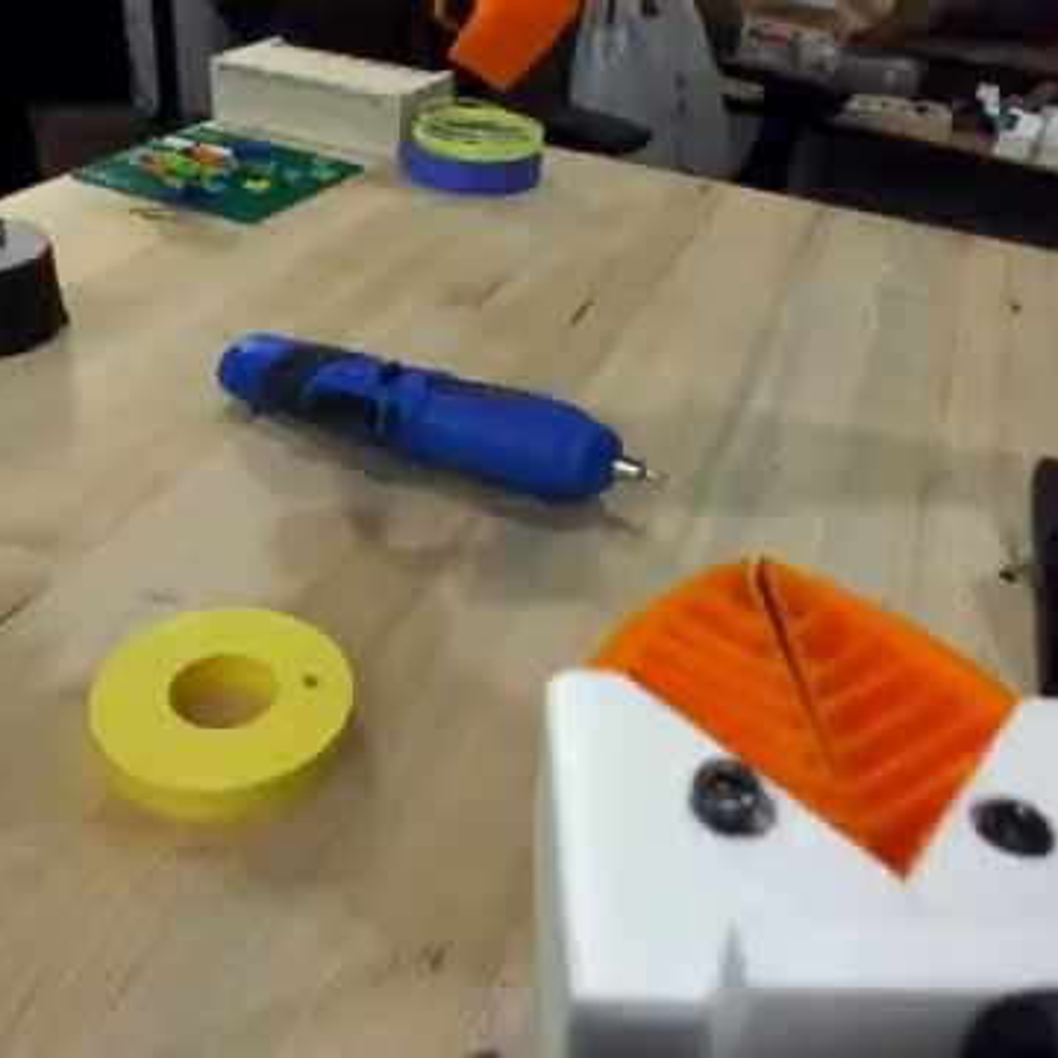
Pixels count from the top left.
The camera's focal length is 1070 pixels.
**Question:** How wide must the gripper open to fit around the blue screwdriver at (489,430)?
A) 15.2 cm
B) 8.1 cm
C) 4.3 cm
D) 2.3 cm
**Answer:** C

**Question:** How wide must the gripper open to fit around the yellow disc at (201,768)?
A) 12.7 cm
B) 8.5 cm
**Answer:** B

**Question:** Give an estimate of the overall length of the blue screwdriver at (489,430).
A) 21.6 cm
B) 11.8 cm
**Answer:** A

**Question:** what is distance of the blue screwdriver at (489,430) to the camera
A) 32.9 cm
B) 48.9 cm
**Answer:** B

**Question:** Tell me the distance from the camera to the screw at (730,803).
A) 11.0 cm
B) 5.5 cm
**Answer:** A

